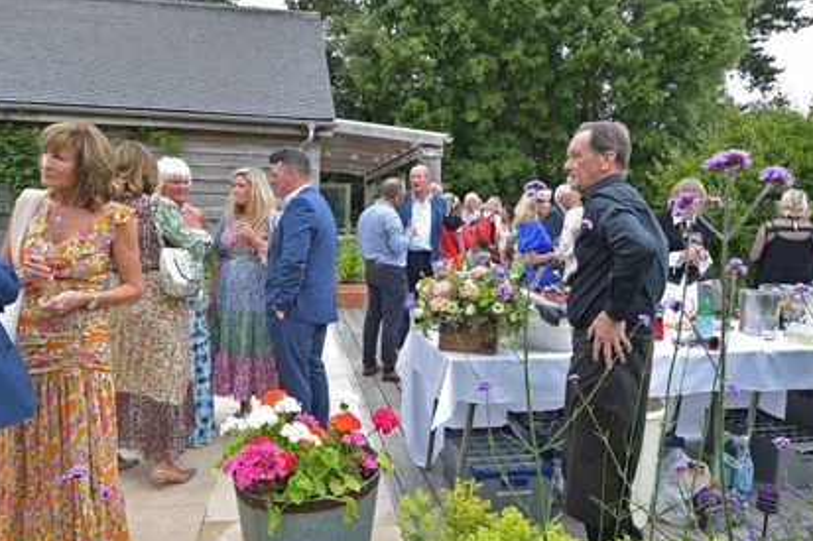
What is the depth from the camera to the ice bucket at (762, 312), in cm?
347.9
